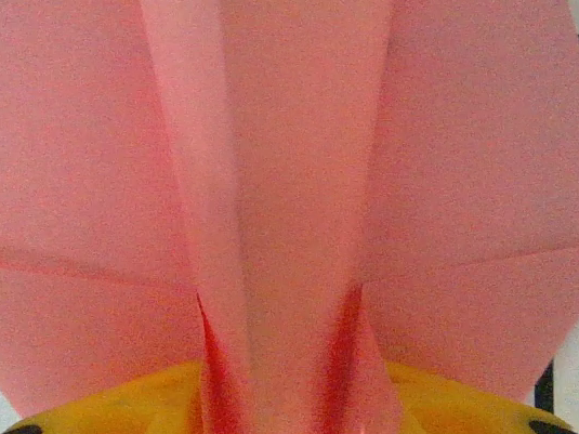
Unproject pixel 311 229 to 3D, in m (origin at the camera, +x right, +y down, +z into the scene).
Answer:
(0.004, 0.003, 0.083)

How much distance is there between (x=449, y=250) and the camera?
0.299 feet

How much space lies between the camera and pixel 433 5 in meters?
0.09

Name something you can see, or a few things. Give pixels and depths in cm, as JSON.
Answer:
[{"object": "paper plane", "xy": [271, 165], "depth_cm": 7.8}]

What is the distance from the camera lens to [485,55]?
0.09m

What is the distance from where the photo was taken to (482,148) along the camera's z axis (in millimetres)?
93

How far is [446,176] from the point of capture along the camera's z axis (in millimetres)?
92

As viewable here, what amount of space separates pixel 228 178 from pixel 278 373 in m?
0.04

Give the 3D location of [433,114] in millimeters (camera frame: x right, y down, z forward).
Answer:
(31, -22, 93)

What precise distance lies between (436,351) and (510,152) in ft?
0.15

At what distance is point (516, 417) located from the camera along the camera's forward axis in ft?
0.21

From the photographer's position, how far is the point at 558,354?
0.09 metres

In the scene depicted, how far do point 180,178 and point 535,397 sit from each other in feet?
0.29

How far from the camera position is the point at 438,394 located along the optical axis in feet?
0.24
